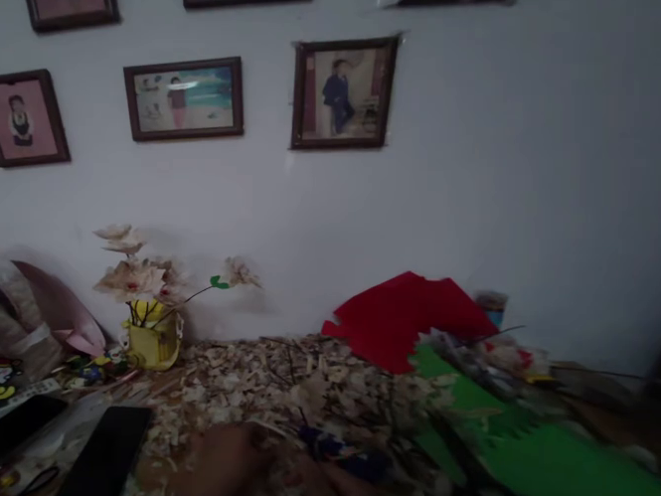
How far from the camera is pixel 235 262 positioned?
1.574 feet

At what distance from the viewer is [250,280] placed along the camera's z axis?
1.520 ft

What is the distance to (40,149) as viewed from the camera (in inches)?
17.90

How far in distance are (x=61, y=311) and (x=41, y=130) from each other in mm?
480

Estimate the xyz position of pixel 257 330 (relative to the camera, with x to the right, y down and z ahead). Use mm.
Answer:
(-154, 241, 653)

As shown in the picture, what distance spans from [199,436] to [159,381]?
18.4 centimetres

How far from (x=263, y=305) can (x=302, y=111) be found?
48.5 centimetres

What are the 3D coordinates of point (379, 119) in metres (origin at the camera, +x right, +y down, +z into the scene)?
(0.068, -0.279, 0.585)

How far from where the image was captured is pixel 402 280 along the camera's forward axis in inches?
26.47

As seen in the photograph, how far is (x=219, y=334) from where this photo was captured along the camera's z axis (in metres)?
0.64

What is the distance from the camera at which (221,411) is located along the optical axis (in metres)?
0.43

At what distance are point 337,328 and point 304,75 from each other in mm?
592

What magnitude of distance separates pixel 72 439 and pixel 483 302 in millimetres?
742

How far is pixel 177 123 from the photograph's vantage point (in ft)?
1.66

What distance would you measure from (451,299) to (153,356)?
59.2 centimetres

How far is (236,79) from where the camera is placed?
518mm

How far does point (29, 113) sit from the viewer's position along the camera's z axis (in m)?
0.44

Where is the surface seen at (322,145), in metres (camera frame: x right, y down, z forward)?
(-0.020, -0.235, 0.577)
